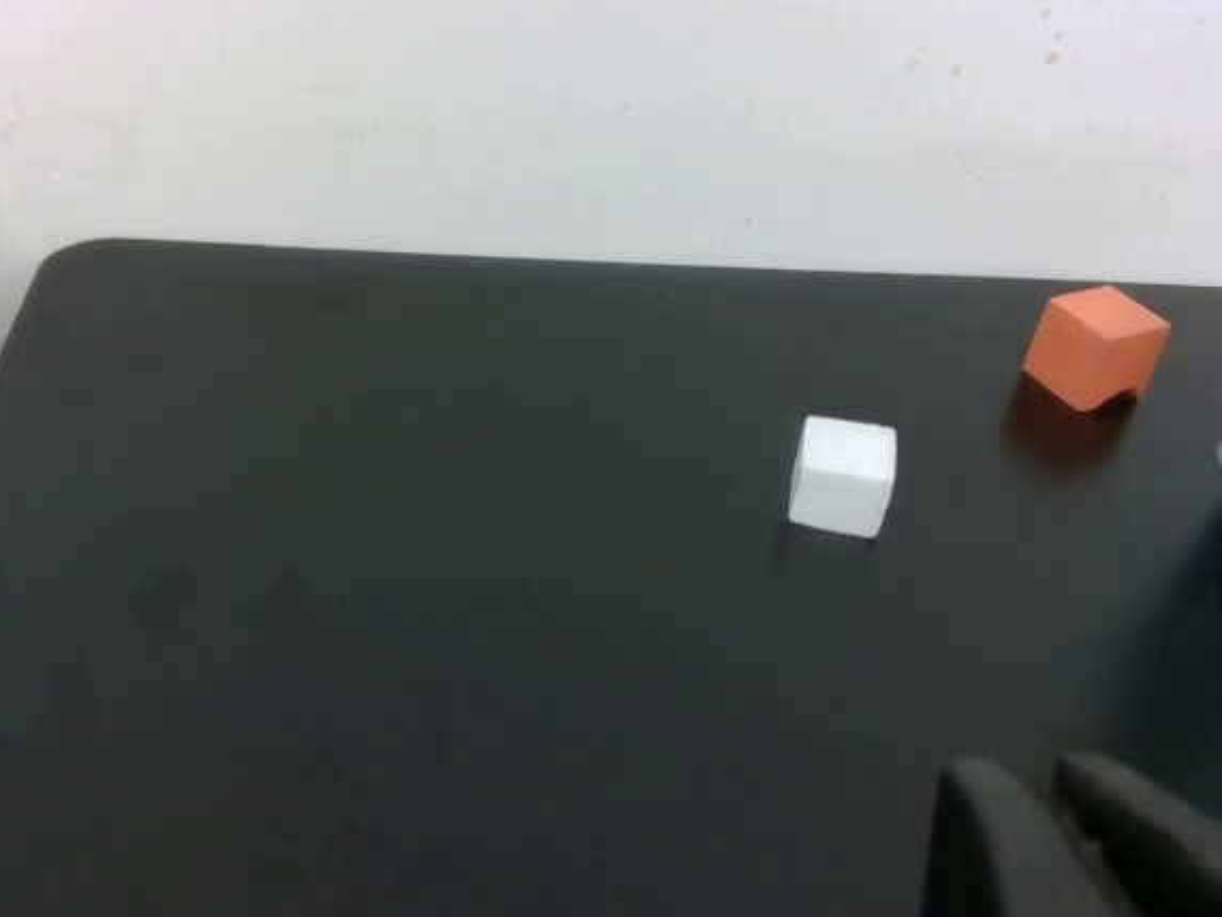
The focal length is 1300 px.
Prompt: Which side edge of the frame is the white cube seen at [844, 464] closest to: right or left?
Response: Right

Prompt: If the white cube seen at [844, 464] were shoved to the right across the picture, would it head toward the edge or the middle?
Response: The edge

